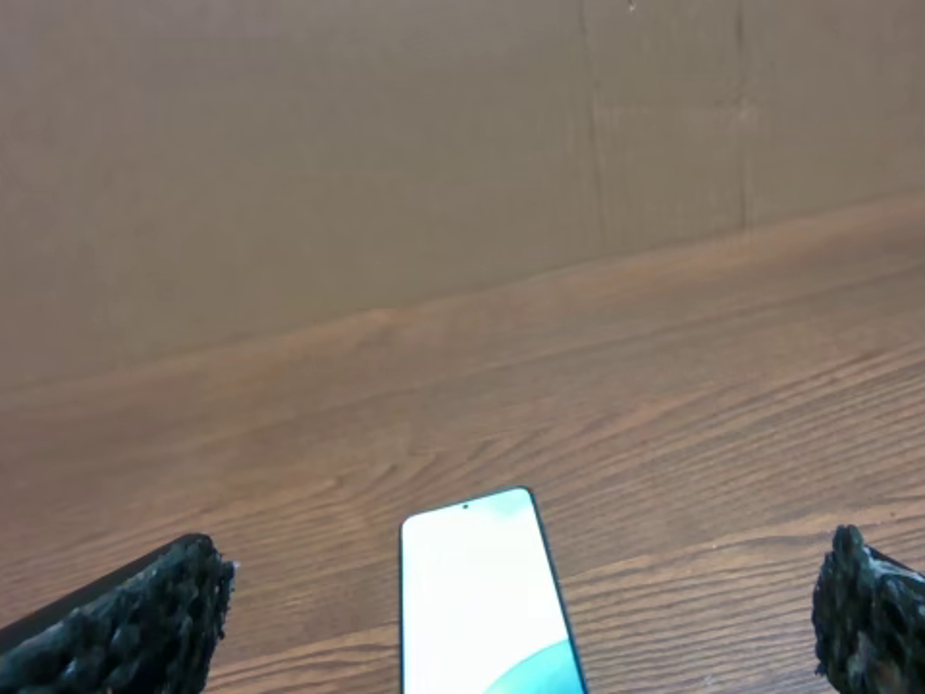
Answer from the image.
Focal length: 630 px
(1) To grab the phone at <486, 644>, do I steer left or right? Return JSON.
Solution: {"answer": "left"}
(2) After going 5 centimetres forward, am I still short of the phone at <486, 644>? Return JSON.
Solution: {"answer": true}
